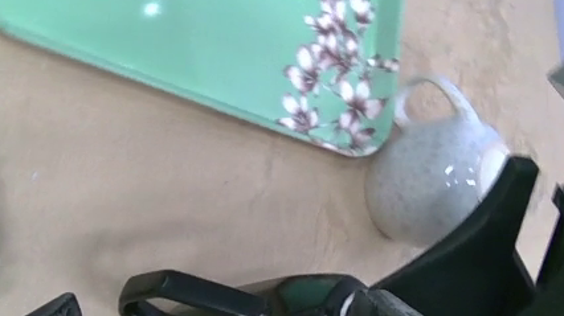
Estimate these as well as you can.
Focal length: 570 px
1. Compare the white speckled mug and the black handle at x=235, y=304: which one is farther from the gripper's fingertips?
white speckled mug
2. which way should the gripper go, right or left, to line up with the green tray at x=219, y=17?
left
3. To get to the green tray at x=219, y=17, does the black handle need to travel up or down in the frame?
up
